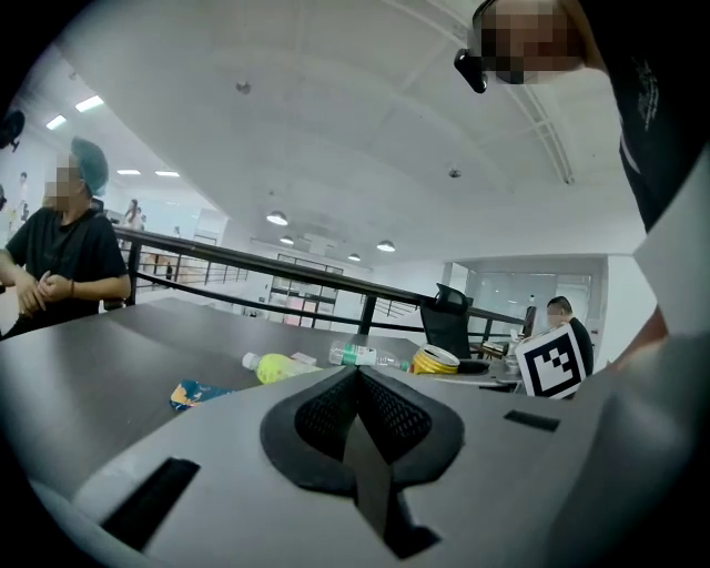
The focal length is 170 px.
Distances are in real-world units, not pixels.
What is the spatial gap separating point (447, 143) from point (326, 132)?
2.195 meters

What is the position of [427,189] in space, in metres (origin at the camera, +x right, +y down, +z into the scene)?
(1.708, -2.281, 3.556)

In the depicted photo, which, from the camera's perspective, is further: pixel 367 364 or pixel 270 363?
pixel 367 364

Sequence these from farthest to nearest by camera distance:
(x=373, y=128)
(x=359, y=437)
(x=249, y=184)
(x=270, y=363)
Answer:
(x=249, y=184), (x=373, y=128), (x=270, y=363), (x=359, y=437)

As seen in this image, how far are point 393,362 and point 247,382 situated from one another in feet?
1.184

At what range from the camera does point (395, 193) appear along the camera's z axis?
4008 mm

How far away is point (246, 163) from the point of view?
3.198m

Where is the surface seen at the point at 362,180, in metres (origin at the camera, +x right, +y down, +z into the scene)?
(0.140, -2.558, 3.760)

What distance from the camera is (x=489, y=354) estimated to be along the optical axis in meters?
1.003

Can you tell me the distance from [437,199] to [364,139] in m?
2.330

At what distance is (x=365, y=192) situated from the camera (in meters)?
4.176

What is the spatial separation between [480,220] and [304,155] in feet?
14.210

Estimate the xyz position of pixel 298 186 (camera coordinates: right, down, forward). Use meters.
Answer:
(-1.606, -2.711, 4.182)

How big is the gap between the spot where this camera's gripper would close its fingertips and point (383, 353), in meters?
0.375

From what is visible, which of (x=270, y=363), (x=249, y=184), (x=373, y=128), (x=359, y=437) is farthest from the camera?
(x=249, y=184)

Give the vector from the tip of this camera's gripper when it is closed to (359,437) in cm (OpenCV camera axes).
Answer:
(-0.3, 18.0, 9.2)

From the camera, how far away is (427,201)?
397.4 centimetres

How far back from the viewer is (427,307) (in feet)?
3.034

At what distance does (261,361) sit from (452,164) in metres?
3.999

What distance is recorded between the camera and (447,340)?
35.46 inches

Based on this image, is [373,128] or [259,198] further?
[259,198]

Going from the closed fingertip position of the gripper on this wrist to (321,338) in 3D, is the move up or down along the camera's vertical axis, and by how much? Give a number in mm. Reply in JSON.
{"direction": "down", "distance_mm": 161}

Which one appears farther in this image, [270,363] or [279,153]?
[279,153]

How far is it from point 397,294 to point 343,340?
1.528 feet

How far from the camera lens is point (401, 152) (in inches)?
107.41

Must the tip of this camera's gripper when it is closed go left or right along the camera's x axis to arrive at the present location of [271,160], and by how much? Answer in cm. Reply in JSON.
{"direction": "left", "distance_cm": 201.2}

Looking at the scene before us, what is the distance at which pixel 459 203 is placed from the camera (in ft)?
12.085
